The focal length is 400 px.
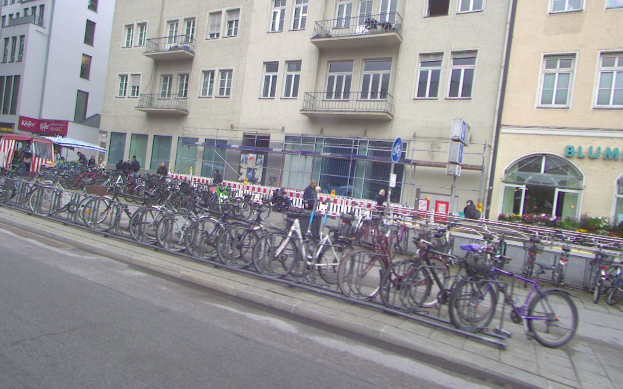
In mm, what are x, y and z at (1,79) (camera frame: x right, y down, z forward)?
(-30080, -10750, 37684)

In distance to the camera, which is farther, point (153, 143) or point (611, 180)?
point (153, 143)

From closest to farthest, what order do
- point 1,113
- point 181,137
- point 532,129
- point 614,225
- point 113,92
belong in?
point 614,225, point 532,129, point 181,137, point 113,92, point 1,113

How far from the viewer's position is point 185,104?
2830 cm

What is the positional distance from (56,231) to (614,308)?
1055cm

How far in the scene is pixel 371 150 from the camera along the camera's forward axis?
69.3ft

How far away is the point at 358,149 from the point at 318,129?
111 inches

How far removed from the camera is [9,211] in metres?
9.17

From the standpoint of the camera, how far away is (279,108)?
24.0 metres

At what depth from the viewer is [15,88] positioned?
119ft

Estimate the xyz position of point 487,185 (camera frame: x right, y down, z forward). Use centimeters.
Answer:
(792, -37, 1833)

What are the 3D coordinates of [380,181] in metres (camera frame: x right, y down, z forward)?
(3.42, -0.61, 20.07)

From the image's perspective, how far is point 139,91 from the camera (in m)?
30.4

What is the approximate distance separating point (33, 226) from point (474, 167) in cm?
1626

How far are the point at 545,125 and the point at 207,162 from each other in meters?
19.7

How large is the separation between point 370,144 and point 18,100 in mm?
33669

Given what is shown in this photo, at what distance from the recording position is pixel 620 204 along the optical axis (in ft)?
54.0

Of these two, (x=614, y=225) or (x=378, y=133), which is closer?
(x=614, y=225)

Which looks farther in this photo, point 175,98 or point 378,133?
point 175,98

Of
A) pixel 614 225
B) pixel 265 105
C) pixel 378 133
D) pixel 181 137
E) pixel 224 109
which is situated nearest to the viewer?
pixel 614 225

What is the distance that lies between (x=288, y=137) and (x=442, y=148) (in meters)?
8.86

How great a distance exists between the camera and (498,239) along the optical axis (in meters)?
10.6

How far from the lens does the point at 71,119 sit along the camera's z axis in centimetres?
3918
